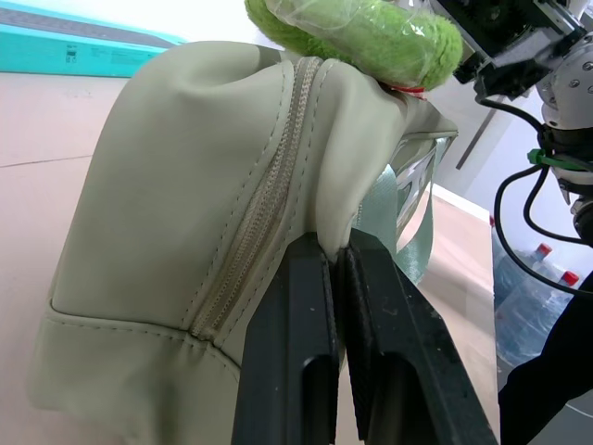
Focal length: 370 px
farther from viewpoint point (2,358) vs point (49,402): Point (2,358).
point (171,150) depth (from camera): 10 cm.
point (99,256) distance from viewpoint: 10 cm.
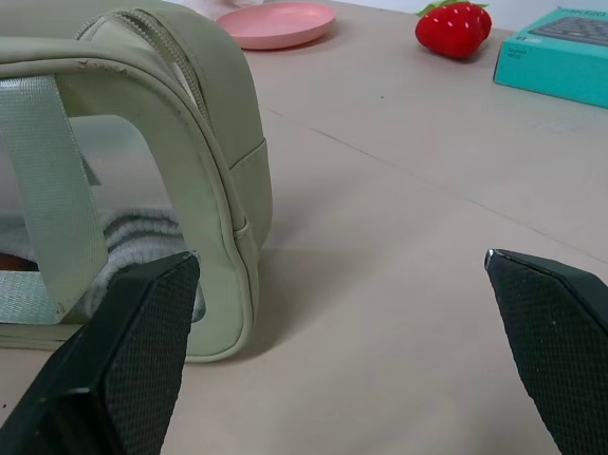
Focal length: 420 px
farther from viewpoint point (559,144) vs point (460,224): Point (559,144).
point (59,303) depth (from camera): 16 cm.
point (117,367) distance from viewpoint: 6 cm.
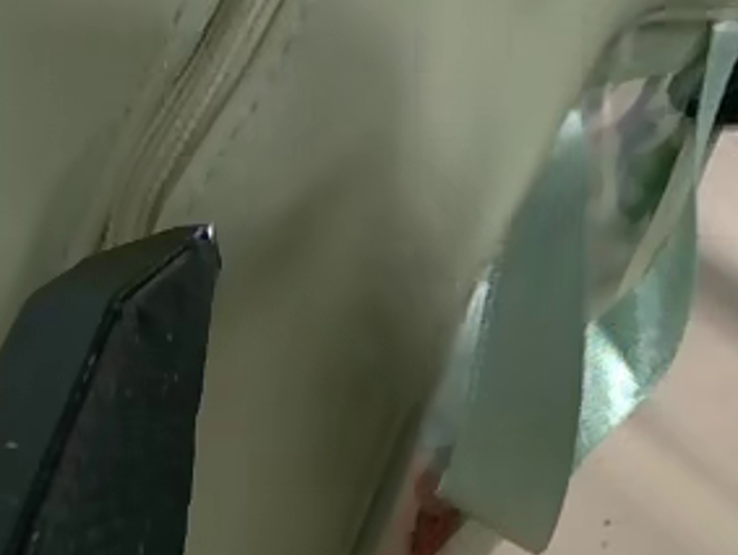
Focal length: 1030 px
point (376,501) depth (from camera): 12 cm.
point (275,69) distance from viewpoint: 11 cm.
